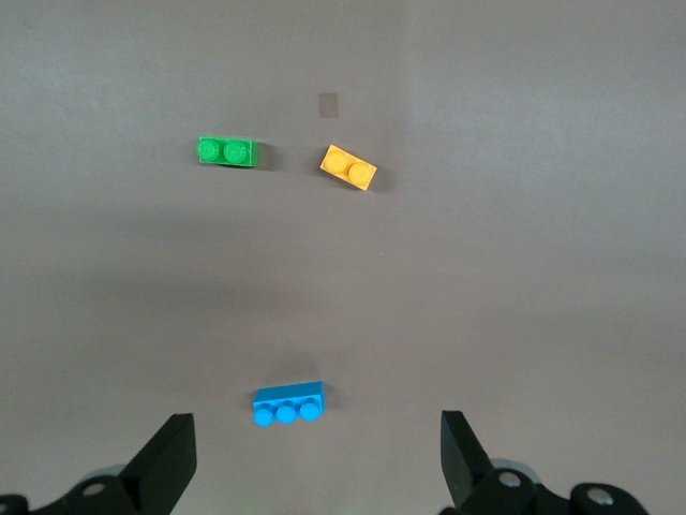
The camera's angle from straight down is 12°.
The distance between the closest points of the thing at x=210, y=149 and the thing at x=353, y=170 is 8 centimetres.
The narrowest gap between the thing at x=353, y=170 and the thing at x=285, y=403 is 28 centimetres.
